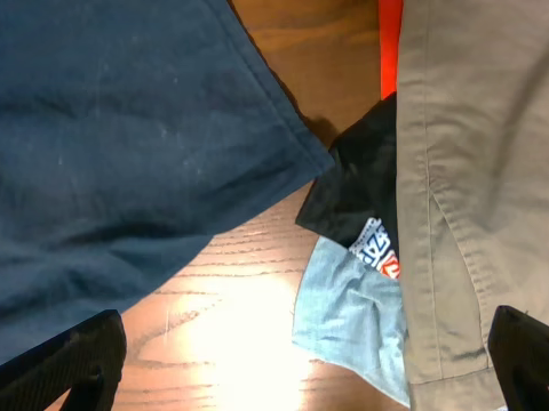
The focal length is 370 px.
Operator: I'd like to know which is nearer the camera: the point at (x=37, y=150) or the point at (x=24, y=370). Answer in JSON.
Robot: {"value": "point at (x=24, y=370)"}
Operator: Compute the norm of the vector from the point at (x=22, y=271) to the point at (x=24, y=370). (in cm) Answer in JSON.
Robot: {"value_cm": 29.5}
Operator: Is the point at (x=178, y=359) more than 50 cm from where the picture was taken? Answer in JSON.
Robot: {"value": false}
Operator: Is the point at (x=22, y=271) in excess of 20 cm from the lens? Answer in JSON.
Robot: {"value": true}
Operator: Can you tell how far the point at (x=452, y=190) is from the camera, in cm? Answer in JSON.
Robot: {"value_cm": 24.8}
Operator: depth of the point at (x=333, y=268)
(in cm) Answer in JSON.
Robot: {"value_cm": 28.7}
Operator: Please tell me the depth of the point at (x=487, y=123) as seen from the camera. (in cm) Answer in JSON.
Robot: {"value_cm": 24.7}
